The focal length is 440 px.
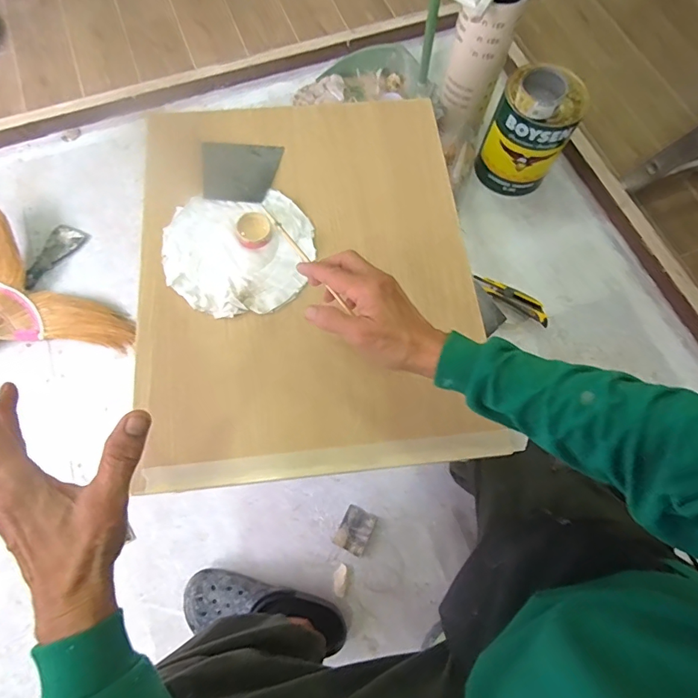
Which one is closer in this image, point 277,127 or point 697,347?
point 277,127

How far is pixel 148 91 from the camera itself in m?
1.06

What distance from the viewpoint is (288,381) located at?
0.49 m

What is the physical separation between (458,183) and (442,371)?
0.70 metres

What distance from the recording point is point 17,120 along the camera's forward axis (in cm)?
103.2

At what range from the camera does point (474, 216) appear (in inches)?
39.07

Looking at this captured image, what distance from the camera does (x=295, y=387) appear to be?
0.49 m

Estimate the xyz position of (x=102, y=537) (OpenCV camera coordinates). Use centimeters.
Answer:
(-15.1, 11.5, 27.1)

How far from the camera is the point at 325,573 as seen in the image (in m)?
0.76

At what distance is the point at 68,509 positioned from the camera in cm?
27.0

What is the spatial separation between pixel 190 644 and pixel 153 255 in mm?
469

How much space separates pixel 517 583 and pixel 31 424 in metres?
0.84

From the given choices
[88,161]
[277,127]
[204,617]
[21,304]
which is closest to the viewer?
[277,127]

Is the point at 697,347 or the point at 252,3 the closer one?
the point at 697,347

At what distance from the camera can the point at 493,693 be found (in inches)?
14.20

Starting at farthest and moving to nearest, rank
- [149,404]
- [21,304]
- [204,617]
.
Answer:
[21,304], [204,617], [149,404]

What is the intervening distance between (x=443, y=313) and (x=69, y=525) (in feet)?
1.35

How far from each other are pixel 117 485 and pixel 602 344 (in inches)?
36.35

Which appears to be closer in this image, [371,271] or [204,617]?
[371,271]

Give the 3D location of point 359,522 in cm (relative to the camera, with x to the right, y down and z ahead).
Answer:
(1.9, 30.6, 78.9)

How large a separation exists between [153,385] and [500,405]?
0.36m

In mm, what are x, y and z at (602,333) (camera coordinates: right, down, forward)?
(519, -31, 919)

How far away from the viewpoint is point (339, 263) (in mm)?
430
